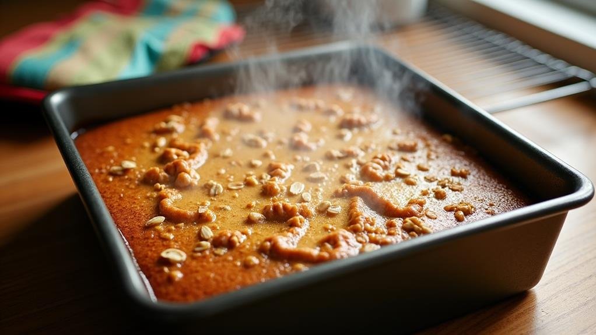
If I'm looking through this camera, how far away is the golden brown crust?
The camera is 16.7 inches from the golden brown crust.
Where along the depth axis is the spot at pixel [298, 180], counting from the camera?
17.0 inches.
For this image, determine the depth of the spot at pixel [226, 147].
About 18.2 inches from the camera.
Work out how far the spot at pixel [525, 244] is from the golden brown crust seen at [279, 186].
Just about 5.0 inches.
